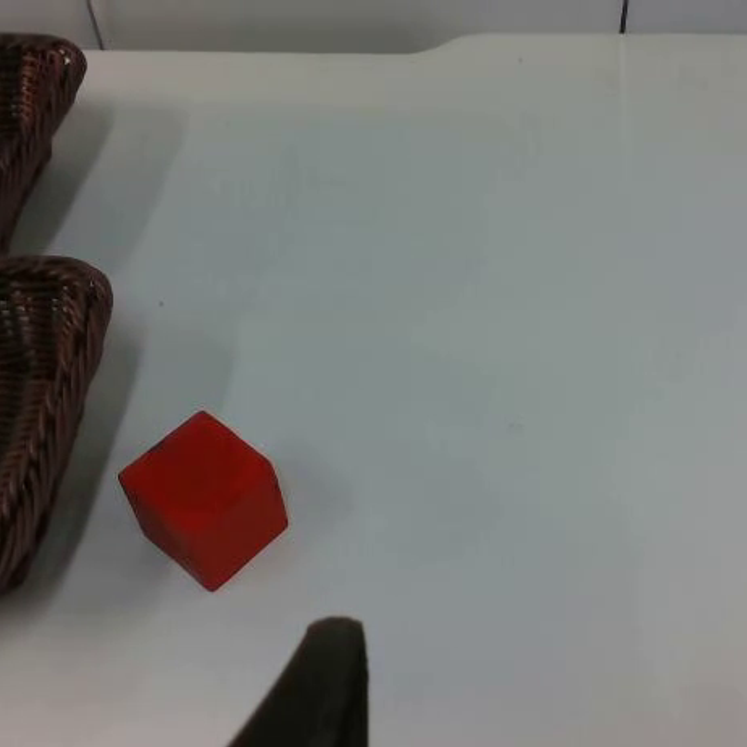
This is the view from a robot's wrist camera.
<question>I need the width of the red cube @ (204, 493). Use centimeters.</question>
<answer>6.4</answer>
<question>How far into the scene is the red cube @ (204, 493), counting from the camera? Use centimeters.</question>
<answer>41.3</answer>
